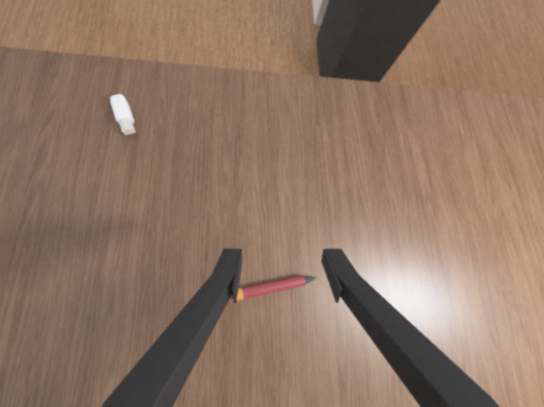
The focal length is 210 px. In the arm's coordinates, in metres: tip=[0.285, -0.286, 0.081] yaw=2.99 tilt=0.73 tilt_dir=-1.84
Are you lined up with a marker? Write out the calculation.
Marker: at (273, 286)
Spot straight below the gripper: (263, 260)
Offset right in the image ≈ 0.009 m
Offset up in the image ≈ -0.027 m
Image right, in the arm's axes = (cos(yaw), sin(yaw)) = (cos(2.99), sin(2.99)) = (-0.989, 0.151)
Image up, in the arm's axes = (-sin(yaw), cos(yaw)) = (-0.151, -0.989)
Move = offset right × image right + offset up × image up = 0.009 × (-0.989, 0.151) + (-0.027) × (-0.151, -0.989) = (-0.005, 0.028) m
Target = tip + move = (0.285, -0.286) + (-0.005, 0.028) = (0.280, -0.258) m
Distance to move = √((-0.005)² + 0.028²) = 0.028 m
Lined up (within 0.02 m)? 0.028 ≥ 0.02, so no
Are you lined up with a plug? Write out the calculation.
Plug: at (123, 114)
Spot straight below the gripper: (263, 260)
Offset right in the image ≈ -0.162 m
Offset up in the image ≈ 0.161 m
Image right, in the arm's axes = (cos(yaw), sin(yaw)) = (cos(2.99), sin(2.99)) = (-0.989, 0.151)
Image up, in the arm's axes = (-sin(yaw), cos(yaw)) = (-0.151, -0.989)
Move = offset right × image right + offset up × image up = -0.162 × (-0.989, 0.151) + 0.161 × (-0.151, -0.989) = (0.136, -0.184) m
Target = tip + move = (0.285, -0.286) + (0.136, -0.184) = (0.421, -0.470) m
Distance to move = √(0.136² + (-0.184)²) = 0.229 m
Lined up (within 0.02 m)? 0.229 ≥ 0.02, so no
